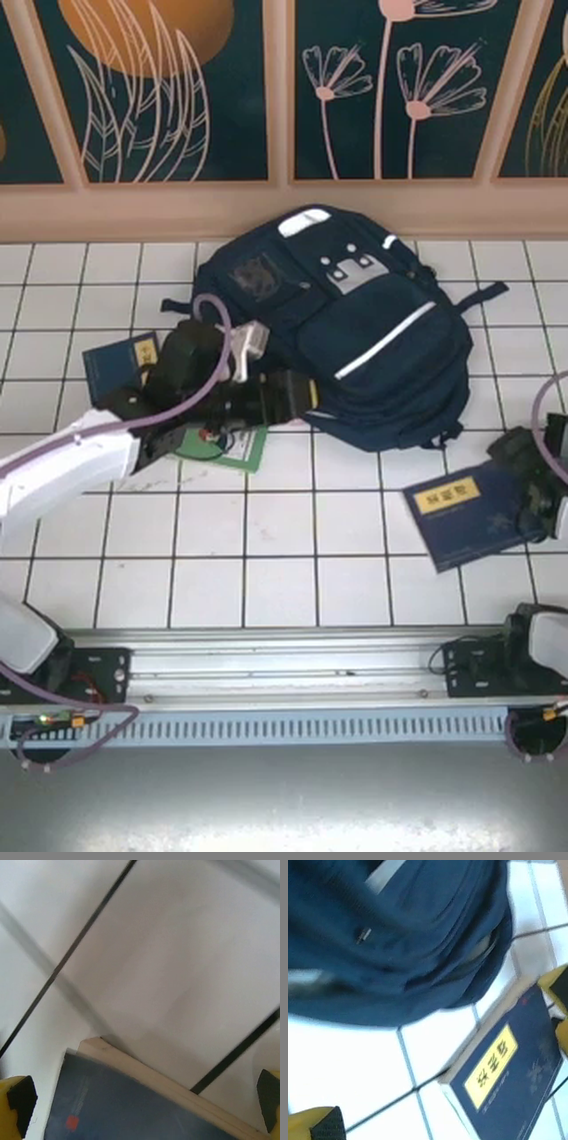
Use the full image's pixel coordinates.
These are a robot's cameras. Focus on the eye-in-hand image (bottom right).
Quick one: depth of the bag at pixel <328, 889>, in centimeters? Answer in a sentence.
The camera is separated from the bag at pixel <328, 889> by 17.8 cm.
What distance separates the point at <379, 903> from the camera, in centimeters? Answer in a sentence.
The camera sees the point at <379, 903> at a depth of 18.4 cm.
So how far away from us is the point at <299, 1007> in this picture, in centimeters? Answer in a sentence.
The range from the camera to the point at <299, 1007> is 19.9 cm.
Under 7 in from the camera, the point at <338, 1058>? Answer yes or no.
No.
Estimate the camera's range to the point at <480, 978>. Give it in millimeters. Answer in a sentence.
The distance between the lens and the point at <480, 978> is 285 mm.
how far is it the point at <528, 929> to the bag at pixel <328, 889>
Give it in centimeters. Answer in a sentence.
Going straight from the point at <528, 929> to the bag at pixel <328, 889> covers 34.4 cm.
